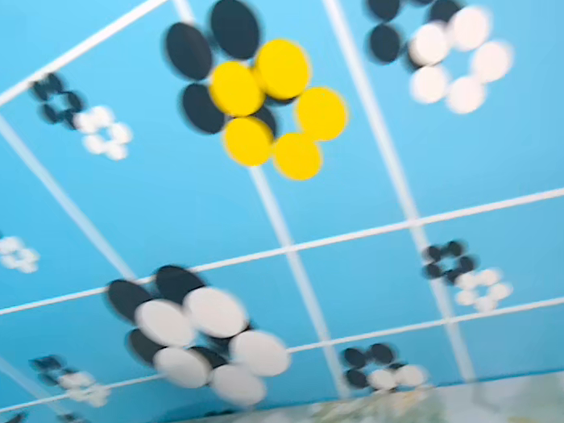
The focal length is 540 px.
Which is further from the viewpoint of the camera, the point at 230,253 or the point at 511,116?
the point at 230,253

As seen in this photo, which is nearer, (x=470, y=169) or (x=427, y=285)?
(x=470, y=169)

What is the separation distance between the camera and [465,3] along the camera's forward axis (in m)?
0.305

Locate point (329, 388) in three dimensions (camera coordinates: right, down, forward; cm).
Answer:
(4.8, 16.0, 49.8)

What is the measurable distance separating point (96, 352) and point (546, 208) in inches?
17.14

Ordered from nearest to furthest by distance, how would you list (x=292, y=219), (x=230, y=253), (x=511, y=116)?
(x=511, y=116)
(x=292, y=219)
(x=230, y=253)

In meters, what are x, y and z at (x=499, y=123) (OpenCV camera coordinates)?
(0.132, -0.046, 0.333)

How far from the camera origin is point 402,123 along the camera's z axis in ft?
1.139

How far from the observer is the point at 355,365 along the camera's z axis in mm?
471

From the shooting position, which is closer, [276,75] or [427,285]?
[276,75]

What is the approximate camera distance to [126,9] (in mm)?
352

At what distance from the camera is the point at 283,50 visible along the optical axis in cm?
34.2

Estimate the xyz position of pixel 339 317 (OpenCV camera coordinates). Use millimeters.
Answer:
(51, 85, 447)

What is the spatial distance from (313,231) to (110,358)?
275 mm

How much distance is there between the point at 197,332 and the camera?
499 mm

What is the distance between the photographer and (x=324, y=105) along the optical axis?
13.94 inches

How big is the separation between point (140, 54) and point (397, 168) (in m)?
0.178

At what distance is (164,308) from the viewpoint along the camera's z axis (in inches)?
19.33

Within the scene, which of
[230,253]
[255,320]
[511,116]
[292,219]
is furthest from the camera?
[255,320]

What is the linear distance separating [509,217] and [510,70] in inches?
3.65

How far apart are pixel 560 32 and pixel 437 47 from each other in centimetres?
6.3

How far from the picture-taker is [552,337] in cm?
40.4

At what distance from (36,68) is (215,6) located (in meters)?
0.137
